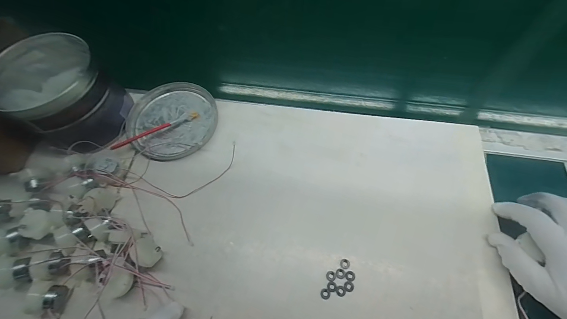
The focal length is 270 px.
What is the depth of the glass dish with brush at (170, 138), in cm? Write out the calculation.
Opposite edges: (125, 123), (217, 122)
Physical size across the view ≈ 13.9 cm
Size in pixels = √((217 − 125)² + (123 − 122)²) = 92 px
Distance from the camera = focal length × physical size ÷ size in pixels = 270 × 13.9 ÷ 92 = 40.8 cm
